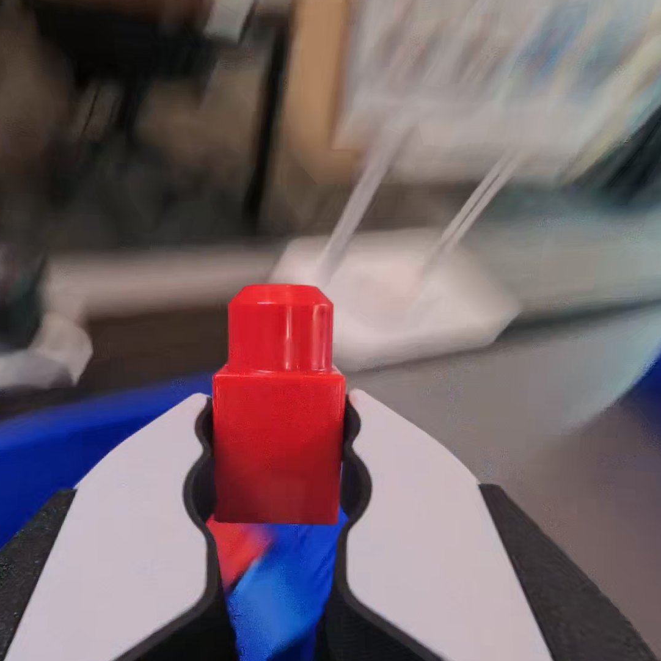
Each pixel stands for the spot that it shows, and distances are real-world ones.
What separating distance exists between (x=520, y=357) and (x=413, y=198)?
228.6 centimetres

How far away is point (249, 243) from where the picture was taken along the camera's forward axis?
2.027 metres

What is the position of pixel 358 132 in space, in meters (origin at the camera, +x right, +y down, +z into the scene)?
(0.017, -0.133, 0.390)

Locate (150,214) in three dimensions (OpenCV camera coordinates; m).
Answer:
(-0.721, -0.438, 2.022)

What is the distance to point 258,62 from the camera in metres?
3.930

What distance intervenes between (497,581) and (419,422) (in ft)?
1.171

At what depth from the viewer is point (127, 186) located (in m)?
2.161

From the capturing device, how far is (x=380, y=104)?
1.276ft

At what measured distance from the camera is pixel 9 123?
2362 millimetres

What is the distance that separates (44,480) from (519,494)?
0.338 metres

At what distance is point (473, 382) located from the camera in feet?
1.588

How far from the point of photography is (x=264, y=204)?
7.565 ft

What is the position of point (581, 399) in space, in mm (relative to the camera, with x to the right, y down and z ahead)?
(242, 74, 505)

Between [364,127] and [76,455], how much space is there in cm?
29.7

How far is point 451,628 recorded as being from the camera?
6.3 centimetres

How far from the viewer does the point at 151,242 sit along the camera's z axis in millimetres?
1873
